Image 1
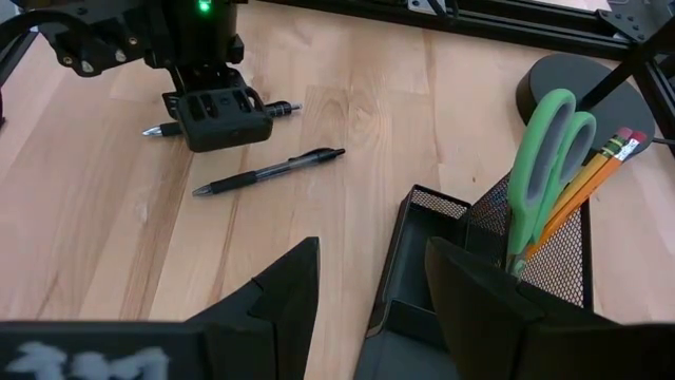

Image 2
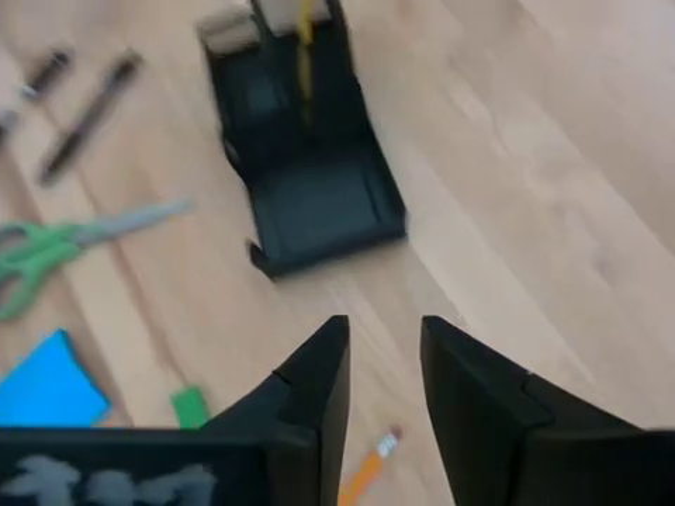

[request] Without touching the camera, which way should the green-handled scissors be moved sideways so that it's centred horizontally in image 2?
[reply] right
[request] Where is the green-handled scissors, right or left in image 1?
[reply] right
